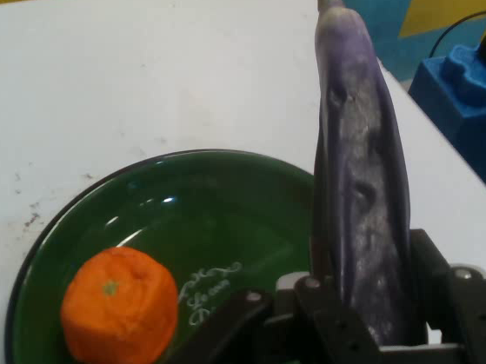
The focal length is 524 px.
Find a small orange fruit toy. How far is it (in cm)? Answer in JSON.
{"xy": [120, 309], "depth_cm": 28.0}
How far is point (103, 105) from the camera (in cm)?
44.2
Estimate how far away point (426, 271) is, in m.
0.153
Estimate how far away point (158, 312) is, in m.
0.292
